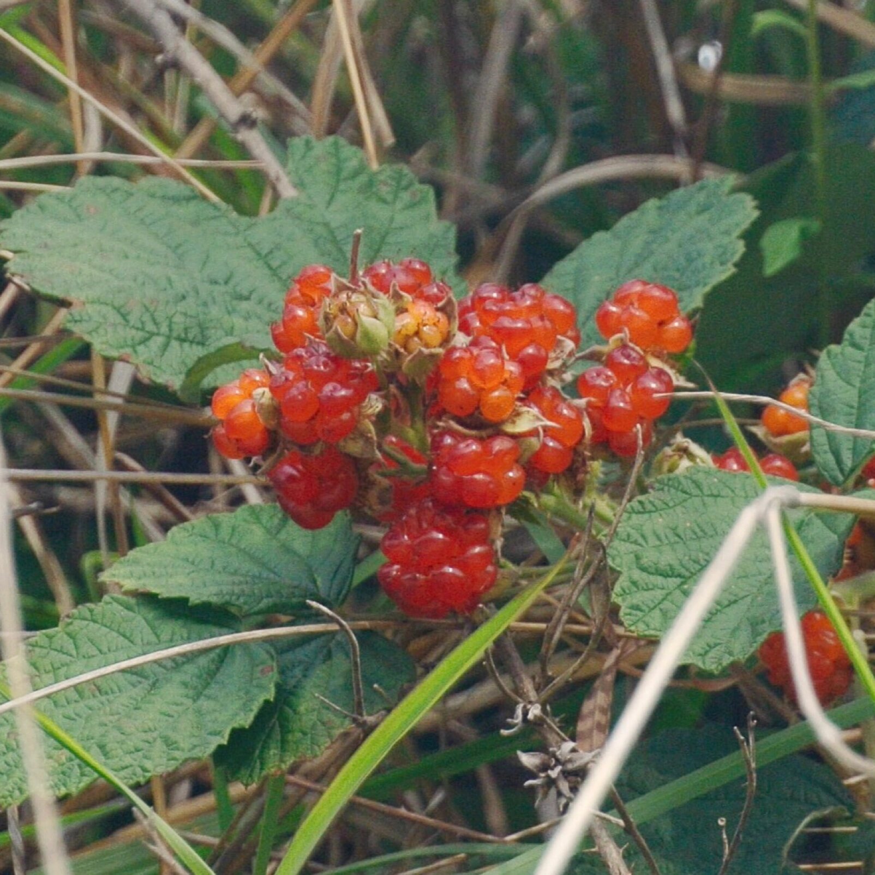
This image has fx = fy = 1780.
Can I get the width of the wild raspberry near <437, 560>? 1.3 cm
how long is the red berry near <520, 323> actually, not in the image 1.3 cm
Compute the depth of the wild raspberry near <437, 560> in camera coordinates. 18.3 cm
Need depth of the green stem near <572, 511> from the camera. 19.5 cm
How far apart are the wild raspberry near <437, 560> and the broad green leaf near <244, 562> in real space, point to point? 3.2 cm
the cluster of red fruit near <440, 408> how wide 5.0 cm
